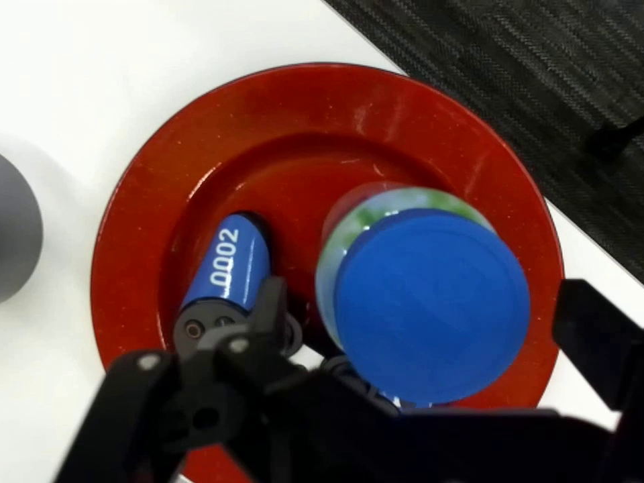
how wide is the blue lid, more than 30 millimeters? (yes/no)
Yes

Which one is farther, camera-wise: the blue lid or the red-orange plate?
The red-orange plate

